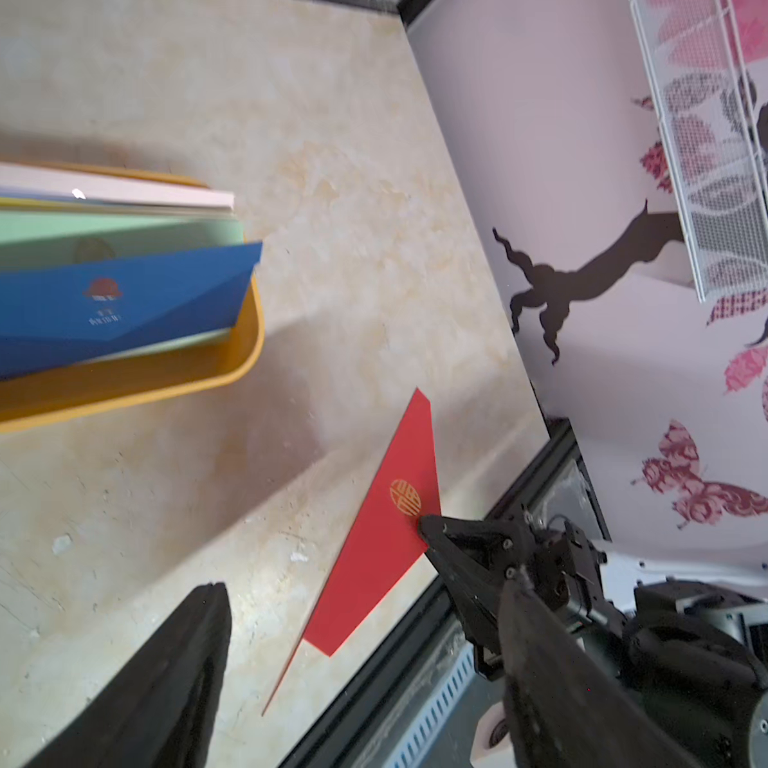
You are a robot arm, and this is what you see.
**To place a cup beside the red envelope at pixel (x=374, y=550) on the side away from the navy envelope at pixel (x=33, y=322), should it go left or right of the red envelope at pixel (x=374, y=550) in the image?
Options: right | left**
right

**Splitting the image down the middle and listing items per half, on which half's list, left or right, does the navy envelope at pixel (x=33, y=322) not appear?
Options: right | left**
right

